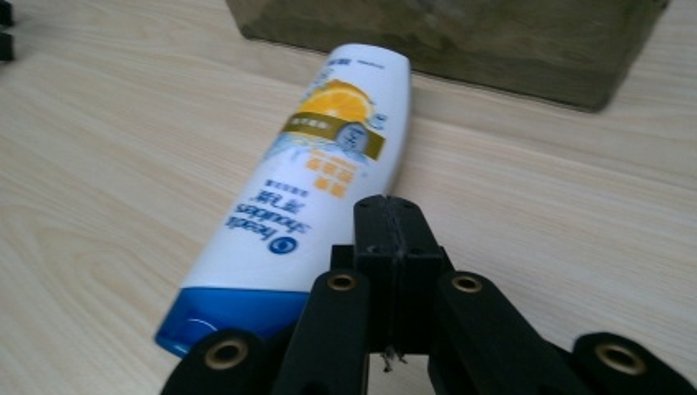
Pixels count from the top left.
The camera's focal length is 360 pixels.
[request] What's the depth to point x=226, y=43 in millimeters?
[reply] 281mm
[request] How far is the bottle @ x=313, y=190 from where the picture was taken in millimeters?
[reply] 144mm
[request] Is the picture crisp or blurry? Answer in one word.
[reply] Blurry
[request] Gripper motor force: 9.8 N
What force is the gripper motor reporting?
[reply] It reads 9.8 N.
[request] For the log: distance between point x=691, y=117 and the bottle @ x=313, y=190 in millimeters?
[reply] 184mm
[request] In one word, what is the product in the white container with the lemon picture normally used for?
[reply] Haircare
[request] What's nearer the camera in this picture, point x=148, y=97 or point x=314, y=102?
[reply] Point x=314, y=102
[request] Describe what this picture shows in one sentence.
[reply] A white shampoo bottle with a blue cap lies on a pale wood-grain surface in front of a black gripper, with a dark greenish-brown object behind it.
